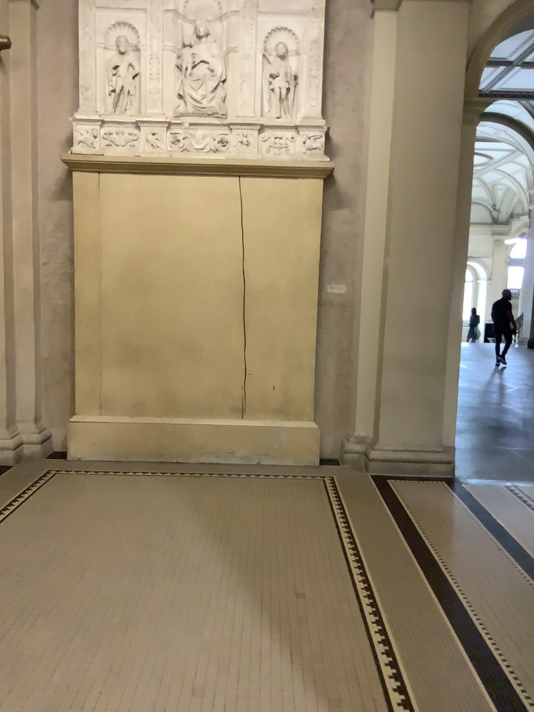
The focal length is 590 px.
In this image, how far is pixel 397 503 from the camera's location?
4.35m

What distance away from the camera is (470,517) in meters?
4.12

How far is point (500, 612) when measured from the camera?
2924mm

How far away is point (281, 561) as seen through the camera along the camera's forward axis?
3404mm

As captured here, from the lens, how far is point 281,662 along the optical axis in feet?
8.21

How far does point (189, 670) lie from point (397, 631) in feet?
3.19

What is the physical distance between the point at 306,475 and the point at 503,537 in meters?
1.66

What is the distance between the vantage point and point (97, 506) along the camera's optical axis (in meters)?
4.13

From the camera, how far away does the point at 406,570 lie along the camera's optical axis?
3.32 meters

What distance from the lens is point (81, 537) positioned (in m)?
3.63

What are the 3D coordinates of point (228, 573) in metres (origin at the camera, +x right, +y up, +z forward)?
(-0.21, -1.24, 3.25)

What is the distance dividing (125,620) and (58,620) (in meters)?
0.31

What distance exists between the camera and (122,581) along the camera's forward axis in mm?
3119

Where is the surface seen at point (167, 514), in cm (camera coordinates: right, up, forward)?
(-67, -113, 402)

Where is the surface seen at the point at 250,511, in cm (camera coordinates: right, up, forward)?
(-11, -114, 412)
